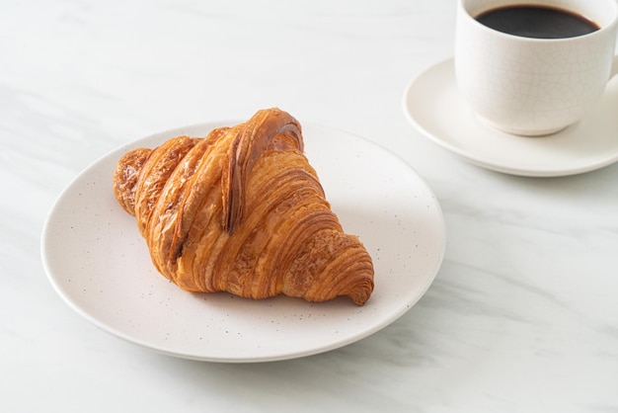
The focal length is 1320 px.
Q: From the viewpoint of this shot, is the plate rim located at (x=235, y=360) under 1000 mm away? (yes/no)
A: Yes.
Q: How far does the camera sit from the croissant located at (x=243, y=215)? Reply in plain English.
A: Roughly 655 mm from the viewpoint.
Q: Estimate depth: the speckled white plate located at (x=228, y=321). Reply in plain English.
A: Looks like 656 mm.
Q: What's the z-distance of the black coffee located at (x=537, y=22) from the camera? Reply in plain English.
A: Somewhere near 798 mm.
